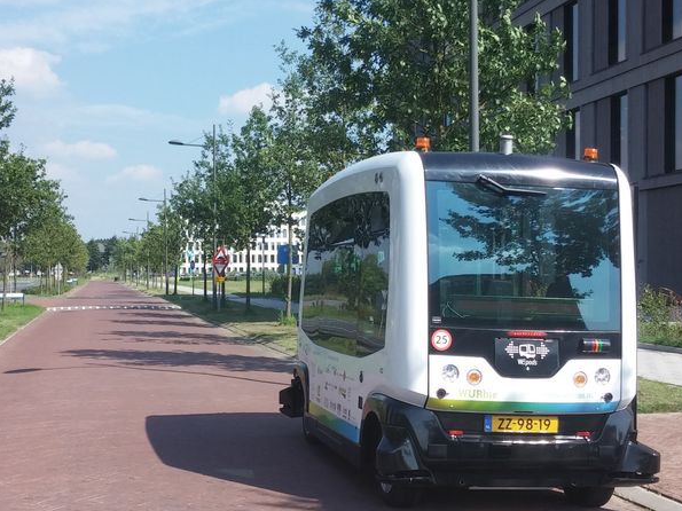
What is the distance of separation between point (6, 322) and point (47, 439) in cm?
2211

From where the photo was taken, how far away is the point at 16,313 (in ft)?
122

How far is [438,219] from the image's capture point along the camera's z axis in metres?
6.85

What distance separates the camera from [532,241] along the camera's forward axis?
6916 mm

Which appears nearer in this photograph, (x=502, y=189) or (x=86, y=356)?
(x=502, y=189)

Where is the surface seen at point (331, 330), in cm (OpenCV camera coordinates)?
(-8, 66, 856)

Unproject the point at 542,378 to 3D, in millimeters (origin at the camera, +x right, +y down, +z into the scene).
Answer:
(1376, 842, 6722)

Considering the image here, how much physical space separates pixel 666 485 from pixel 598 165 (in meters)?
2.65

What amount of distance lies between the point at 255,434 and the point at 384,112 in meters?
8.95

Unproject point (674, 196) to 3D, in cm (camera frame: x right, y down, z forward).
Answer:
(1097, -193, 3266)

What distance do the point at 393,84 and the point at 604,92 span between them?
67.3ft

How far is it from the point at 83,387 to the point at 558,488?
27.2ft

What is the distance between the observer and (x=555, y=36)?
1834cm

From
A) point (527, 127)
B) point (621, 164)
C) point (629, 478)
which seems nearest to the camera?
point (629, 478)

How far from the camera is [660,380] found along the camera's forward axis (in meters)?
14.5

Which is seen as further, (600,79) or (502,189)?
(600,79)

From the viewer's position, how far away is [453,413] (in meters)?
6.63

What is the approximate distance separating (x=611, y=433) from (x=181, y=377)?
32.7 feet

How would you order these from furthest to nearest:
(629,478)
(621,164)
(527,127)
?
(621,164) > (527,127) > (629,478)

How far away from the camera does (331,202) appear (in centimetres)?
885

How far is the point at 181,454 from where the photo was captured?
892 cm

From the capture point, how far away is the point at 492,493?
25.6 ft

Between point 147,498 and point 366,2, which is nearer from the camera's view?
point 147,498
